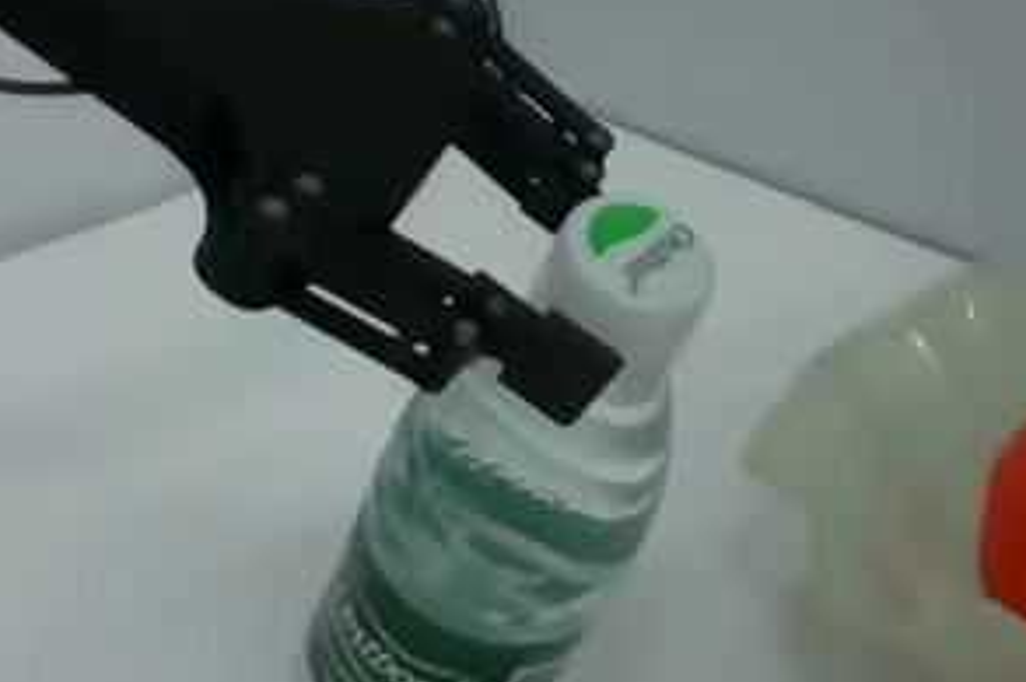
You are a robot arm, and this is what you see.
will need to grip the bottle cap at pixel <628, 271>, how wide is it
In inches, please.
1.3 inches
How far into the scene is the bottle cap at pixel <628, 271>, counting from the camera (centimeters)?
42.4 centimeters
